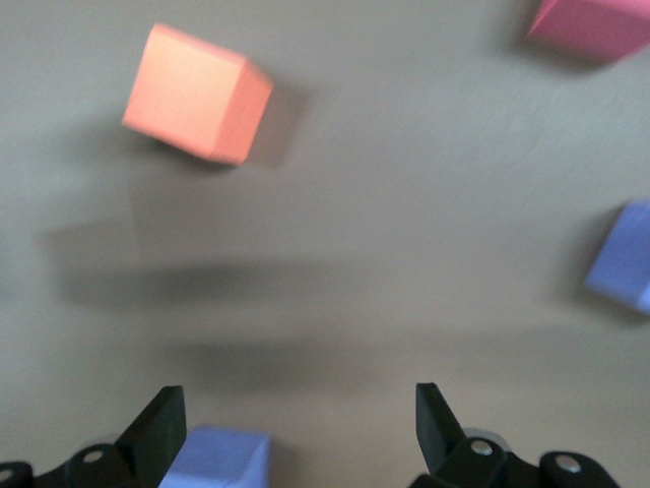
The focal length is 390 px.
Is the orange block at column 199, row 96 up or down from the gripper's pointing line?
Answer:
up
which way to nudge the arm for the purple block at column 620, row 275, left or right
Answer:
right
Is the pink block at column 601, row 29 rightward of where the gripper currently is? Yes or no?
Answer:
yes
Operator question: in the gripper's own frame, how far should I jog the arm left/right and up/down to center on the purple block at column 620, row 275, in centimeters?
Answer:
right: 18.8 centimeters and up: 3.4 centimeters
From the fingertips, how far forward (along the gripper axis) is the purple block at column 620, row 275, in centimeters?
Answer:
7.4 centimeters
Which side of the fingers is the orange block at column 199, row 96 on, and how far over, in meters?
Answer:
left: 0.064 meters
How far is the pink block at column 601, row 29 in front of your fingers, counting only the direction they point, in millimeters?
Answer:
76 millimeters
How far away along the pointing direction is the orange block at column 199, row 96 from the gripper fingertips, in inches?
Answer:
3.4 inches
